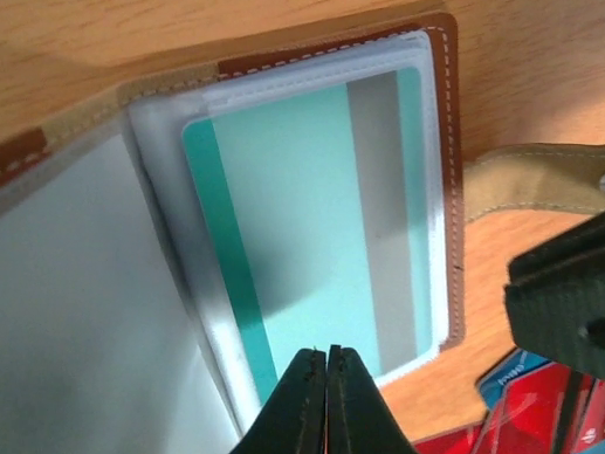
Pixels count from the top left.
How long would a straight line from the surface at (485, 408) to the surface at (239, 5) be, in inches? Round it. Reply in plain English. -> The actual distance between the surface at (485, 408) and the surface at (239, 5) is close to 7 in.
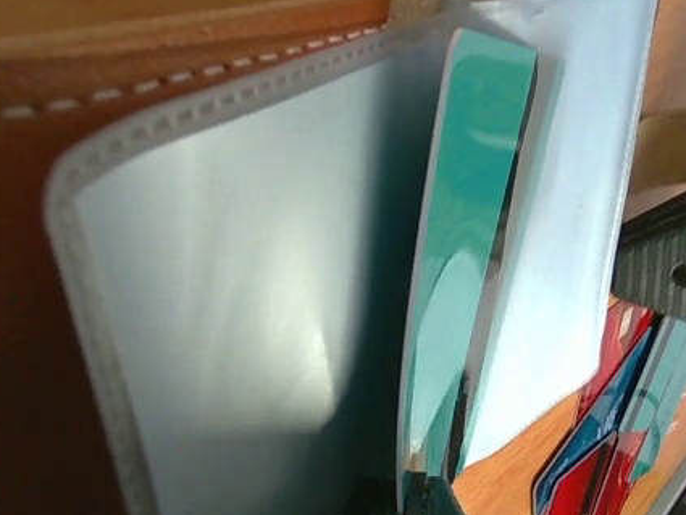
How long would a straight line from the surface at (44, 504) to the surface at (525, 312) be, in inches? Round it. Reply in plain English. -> The actual distance between the surface at (44, 504) and the surface at (525, 312) is close to 3 in.
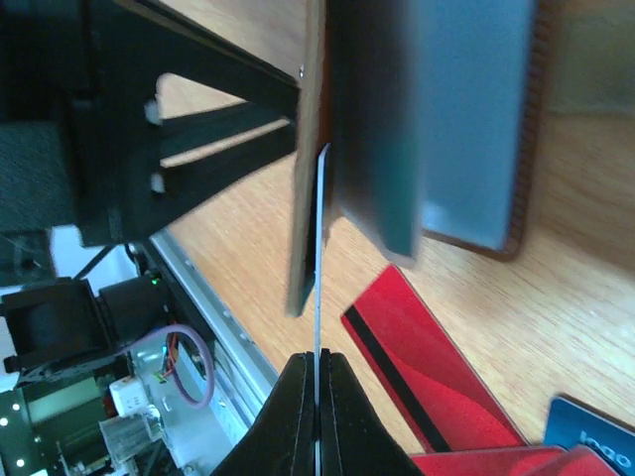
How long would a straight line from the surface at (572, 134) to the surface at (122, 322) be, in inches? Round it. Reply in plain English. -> The actual distance between the surface at (572, 134) and the surface at (122, 322) is close to 15 in.
